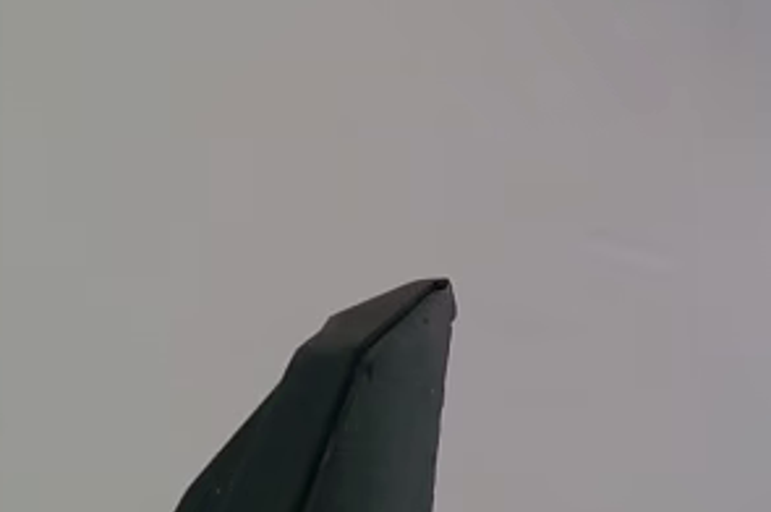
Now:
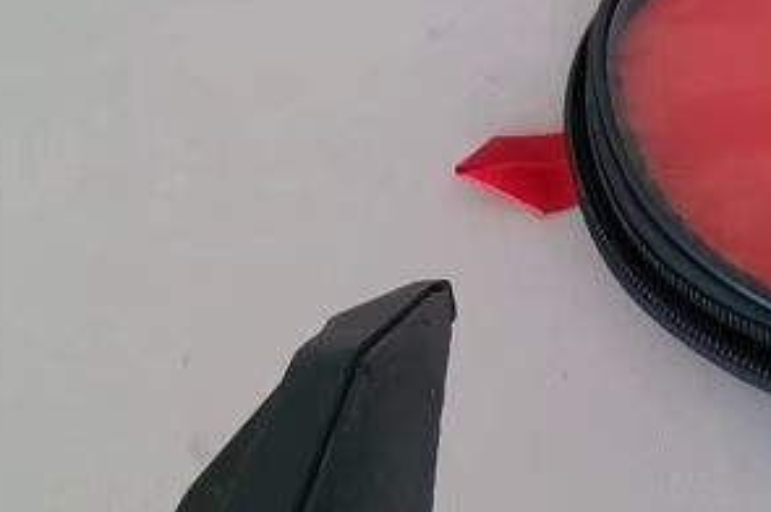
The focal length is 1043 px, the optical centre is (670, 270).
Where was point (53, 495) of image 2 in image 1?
out of view
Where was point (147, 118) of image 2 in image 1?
out of view
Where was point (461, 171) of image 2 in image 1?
out of view
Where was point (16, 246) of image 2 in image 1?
out of view
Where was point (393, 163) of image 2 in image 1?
out of view
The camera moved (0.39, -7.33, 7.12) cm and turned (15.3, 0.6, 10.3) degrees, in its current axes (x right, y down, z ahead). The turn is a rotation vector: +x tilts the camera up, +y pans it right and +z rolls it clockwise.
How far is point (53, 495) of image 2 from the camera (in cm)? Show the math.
Same point in image 1: out of view, so can't triangulate
Estimated depth ≈ 20.8 cm
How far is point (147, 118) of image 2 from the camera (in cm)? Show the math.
Same point in image 1: out of view, so can't triangulate
Estimated depth ≈ 27.0 cm
